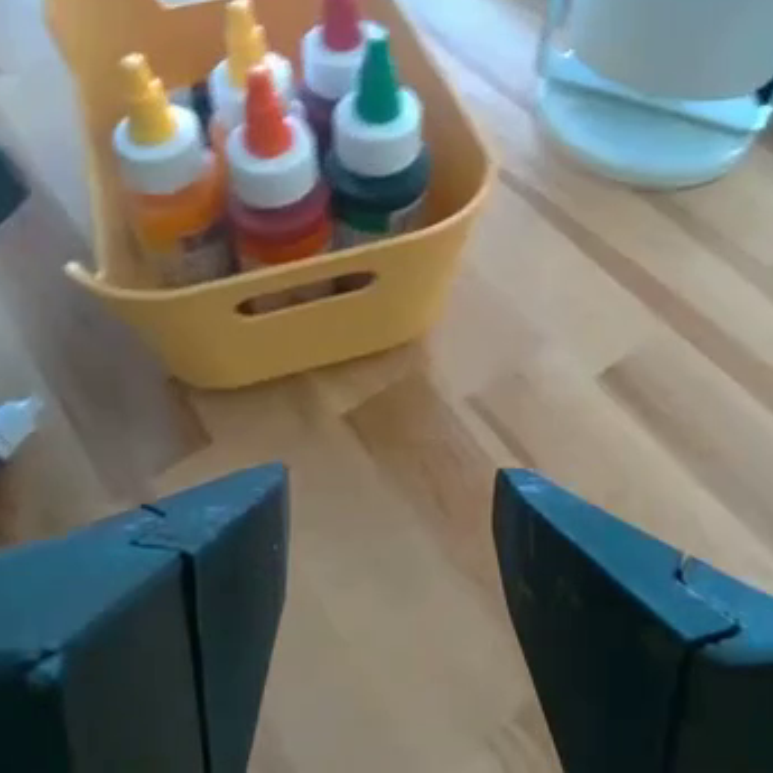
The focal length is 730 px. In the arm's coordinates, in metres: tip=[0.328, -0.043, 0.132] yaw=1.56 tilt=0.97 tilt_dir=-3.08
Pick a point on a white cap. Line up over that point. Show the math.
White cap: at (375, 146)
Spot straight below the gripper: (413, 695)
Error right in the picture ≈ -0.003 m
Error up in the picture ≈ 0.140 m
Picture right, in the arm's axes = (cos(yaw), sin(yaw)) = (cos(1.56), sin(1.56)) = (0.011, 1.000)
Picture up, in the arm's axes = (-sin(yaw), cos(yaw)) = (-1.000, 0.011)
Move = error right × picture right + error up × picture up = -0.003 × (0.011, 1.000) + 0.140 × (-1.000, 0.011) = (-0.140, -0.001) m
Target = tip + move = (0.328, -0.043) + (-0.140, -0.001) = (0.188, -0.044) m
Length of the move = √((-0.140)² + (-0.001)²) = 0.140 m
Lined up before moving (within 0.02 m)? 0.140 ≥ 0.02, so no
